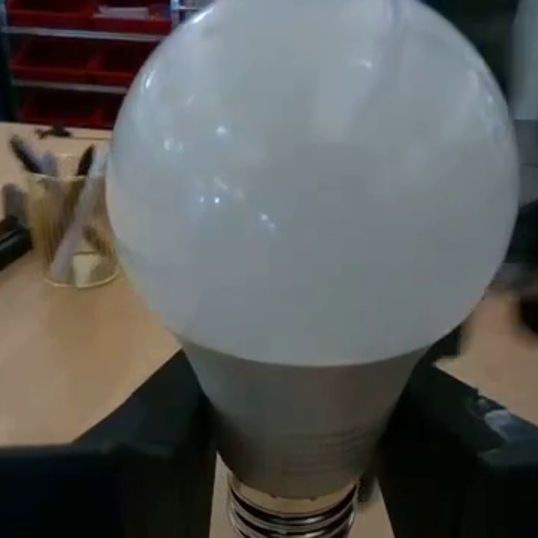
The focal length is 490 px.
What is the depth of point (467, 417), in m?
0.068
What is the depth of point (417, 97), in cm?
5.2
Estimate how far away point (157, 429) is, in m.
0.064
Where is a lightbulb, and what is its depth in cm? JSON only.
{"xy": [313, 193], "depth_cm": 5.2}
